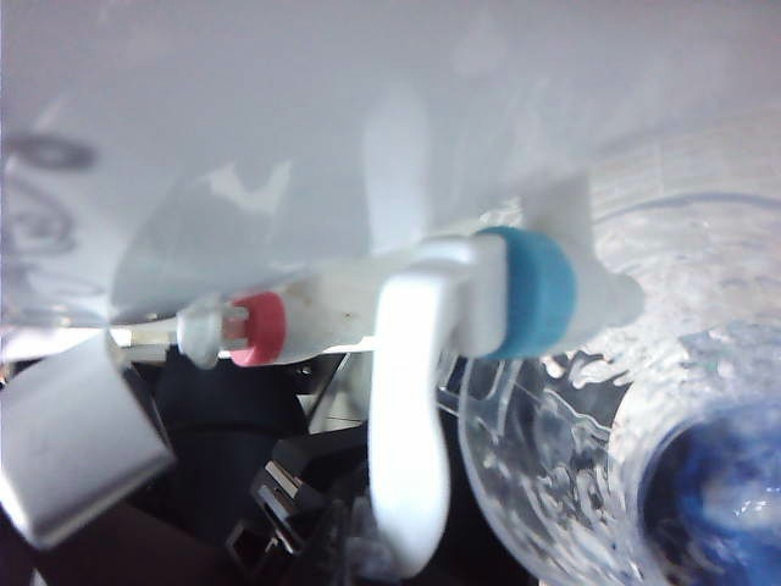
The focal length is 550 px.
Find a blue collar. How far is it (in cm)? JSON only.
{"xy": [529, 293], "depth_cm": 9.5}
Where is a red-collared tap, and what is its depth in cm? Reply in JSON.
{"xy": [259, 329], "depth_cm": 17.9}
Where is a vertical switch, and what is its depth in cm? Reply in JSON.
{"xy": [410, 429], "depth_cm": 8.4}
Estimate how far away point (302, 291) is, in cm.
19.6
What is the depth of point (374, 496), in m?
0.088
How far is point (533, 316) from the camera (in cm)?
9.5
